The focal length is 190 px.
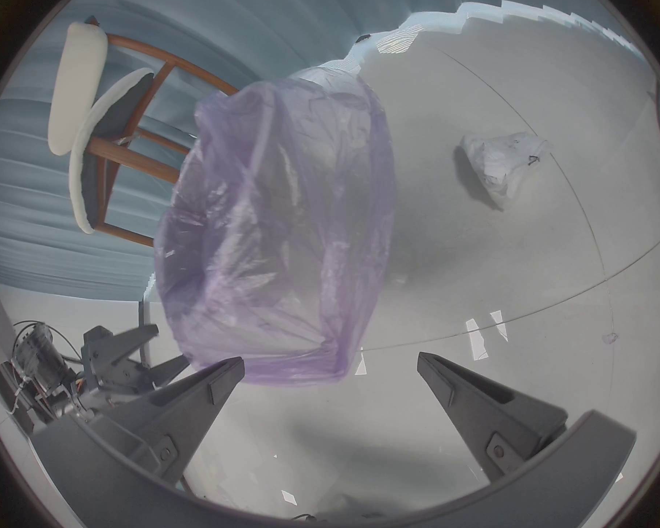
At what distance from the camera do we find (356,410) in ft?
0.884

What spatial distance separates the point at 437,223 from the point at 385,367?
22.7 centimetres

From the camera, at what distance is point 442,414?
0.646 ft

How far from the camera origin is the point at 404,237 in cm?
26.8

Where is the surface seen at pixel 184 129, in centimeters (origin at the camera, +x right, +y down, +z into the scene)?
(-55.1, -51.0, 51.4)

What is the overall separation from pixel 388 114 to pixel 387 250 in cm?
28.1

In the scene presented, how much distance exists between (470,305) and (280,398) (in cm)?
42.3

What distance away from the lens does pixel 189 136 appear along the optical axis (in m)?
0.546

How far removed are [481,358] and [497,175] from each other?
0.225m

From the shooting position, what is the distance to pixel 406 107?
0.949 ft

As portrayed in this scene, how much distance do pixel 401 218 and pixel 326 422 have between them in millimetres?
395

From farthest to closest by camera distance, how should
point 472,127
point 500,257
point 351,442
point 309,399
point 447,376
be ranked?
point 309,399, point 351,442, point 472,127, point 500,257, point 447,376

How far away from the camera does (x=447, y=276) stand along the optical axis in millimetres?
229

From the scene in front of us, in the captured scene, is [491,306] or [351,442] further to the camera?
[351,442]

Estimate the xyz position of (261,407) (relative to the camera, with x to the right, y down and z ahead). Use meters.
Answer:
(-0.183, 0.375, 0.403)

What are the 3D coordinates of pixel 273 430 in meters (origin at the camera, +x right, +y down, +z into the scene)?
(-0.146, 0.424, 0.372)

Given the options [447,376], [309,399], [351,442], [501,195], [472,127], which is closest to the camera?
[447,376]

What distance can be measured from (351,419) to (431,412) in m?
0.140

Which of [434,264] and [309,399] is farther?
[309,399]

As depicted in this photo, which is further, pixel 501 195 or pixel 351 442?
pixel 351 442

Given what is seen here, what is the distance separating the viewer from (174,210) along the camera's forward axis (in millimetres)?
190

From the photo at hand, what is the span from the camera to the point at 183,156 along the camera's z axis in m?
0.616

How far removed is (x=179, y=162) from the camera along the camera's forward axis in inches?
24.55
